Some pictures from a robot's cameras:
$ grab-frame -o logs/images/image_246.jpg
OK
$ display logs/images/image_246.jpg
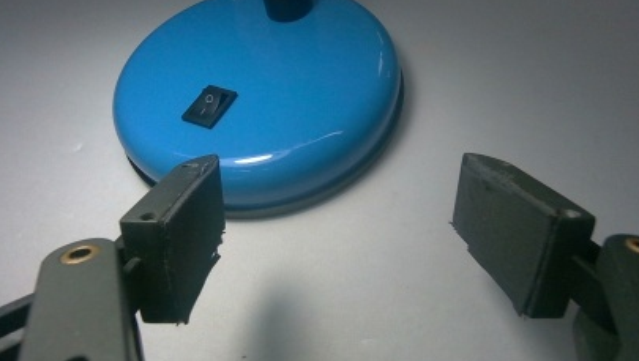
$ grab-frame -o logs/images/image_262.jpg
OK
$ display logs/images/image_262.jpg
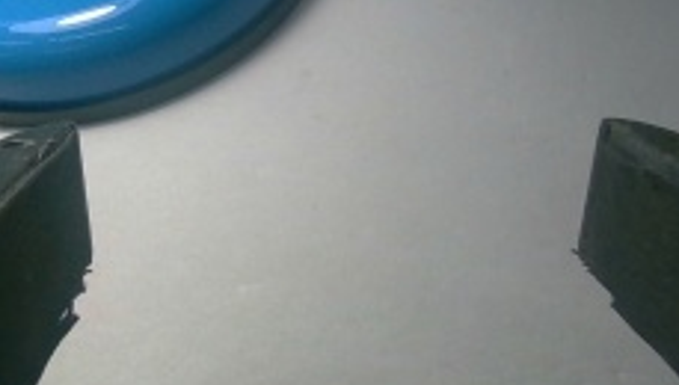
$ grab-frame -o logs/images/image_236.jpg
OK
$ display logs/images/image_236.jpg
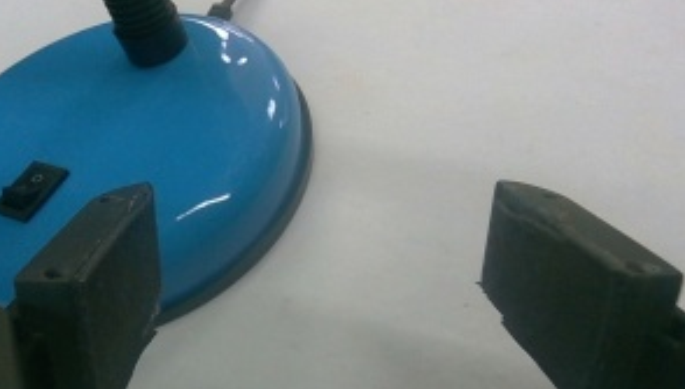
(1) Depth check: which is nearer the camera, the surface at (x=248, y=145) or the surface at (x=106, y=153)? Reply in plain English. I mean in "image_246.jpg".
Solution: Between the surface at (x=248, y=145) and the surface at (x=106, y=153), the one that comes first in depth is the surface at (x=248, y=145).
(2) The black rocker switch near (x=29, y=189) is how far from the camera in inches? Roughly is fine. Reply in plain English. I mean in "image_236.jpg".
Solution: The camera's distance to the black rocker switch near (x=29, y=189) comes out to 6 inches.
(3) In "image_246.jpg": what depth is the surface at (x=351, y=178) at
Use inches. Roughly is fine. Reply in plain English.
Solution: Relative to the camera, the surface at (x=351, y=178) sits at a depth of 6 inches.
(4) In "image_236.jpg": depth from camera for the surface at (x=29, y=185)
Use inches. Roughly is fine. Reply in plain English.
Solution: The camera's distance to the surface at (x=29, y=185) comes out to 6 inches.
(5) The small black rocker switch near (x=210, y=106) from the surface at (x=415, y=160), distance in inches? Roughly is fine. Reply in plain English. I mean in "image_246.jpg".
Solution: The direct distance between the small black rocker switch near (x=210, y=106) and the surface at (x=415, y=160) works out to 4 inches.
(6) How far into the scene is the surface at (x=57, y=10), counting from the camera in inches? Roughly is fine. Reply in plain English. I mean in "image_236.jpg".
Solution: The range from the camera to the surface at (x=57, y=10) is 11 inches.
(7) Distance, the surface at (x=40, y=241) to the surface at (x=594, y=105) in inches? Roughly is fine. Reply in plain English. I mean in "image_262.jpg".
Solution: The estimated distance from the surface at (x=594, y=105) to the surface at (x=40, y=241) is 5 inches.
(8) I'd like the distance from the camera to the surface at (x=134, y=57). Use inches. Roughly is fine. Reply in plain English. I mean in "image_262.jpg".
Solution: The estimated depth of the surface at (x=134, y=57) from the camera is 6 inches.
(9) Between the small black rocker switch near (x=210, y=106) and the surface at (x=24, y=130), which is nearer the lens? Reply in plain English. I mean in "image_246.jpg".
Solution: From the camera's viewpoint, the closer of the surface at (x=24, y=130) and the small black rocker switch near (x=210, y=106) is the small black rocker switch near (x=210, y=106).
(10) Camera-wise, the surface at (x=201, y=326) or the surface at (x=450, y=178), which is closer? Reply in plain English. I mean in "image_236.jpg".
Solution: Out of the surface at (x=201, y=326) and the surface at (x=450, y=178), closest to the camera is the surface at (x=201, y=326).
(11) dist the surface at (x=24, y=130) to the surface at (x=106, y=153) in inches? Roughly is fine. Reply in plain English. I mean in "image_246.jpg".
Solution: From the surface at (x=24, y=130) to the surface at (x=106, y=153) it is 2 inches.
